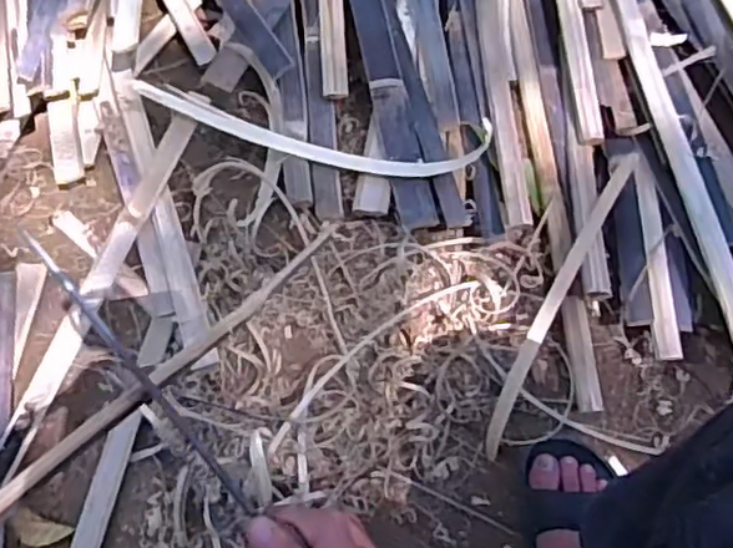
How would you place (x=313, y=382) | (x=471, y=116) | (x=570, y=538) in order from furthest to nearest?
(x=471, y=116)
(x=313, y=382)
(x=570, y=538)

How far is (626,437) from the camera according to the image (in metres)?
0.791

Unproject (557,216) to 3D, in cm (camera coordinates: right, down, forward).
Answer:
(21.2, -6.4, 83.8)

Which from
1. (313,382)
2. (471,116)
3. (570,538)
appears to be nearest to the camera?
(570,538)

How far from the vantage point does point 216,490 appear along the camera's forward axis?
769 millimetres

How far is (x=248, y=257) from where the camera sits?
846mm

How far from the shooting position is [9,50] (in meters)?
0.928

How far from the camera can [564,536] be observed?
2.296 ft

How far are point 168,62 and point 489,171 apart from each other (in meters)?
0.443

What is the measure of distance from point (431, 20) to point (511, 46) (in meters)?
0.106

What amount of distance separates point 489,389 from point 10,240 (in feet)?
1.932

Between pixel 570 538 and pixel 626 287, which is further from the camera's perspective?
pixel 626 287

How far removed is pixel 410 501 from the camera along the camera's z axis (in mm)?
778

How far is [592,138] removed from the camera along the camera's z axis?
2.762 feet

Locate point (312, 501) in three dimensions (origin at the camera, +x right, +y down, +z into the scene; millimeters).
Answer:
(-54, 225, 750)

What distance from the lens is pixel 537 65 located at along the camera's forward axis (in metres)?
0.903

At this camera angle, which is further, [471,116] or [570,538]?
[471,116]

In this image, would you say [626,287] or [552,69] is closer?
[626,287]

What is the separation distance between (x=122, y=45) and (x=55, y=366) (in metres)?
0.374

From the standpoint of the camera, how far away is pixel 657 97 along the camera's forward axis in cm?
84.5

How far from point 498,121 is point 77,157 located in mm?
481

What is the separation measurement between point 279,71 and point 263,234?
7.29 inches

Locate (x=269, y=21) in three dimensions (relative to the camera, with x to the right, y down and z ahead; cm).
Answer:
(-11.4, -29.9, 89.6)
